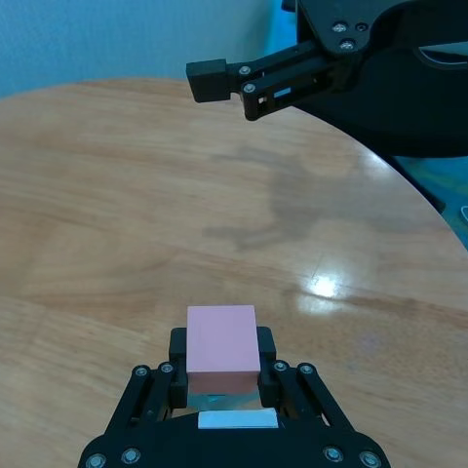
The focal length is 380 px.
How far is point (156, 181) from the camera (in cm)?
35.1
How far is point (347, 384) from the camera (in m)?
0.238
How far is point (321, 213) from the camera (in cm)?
32.2
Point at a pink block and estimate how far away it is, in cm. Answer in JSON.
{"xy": [222, 340], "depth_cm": 15.8}
